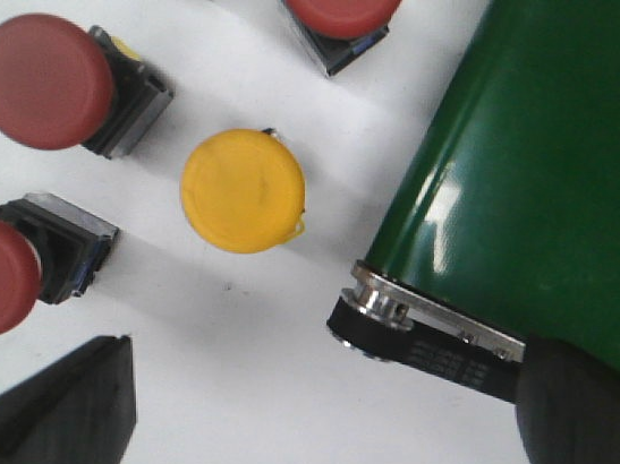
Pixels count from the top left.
If the image is given a quarter turn counterclockwise, would the red button at <43, 79> end up below or above the yellow button at <243, 181>? Answer: below
From the camera's spot, on which side of the red button at <43, 79> should I tell someone to look for the yellow button at <243, 181>, left or right? Answer: right
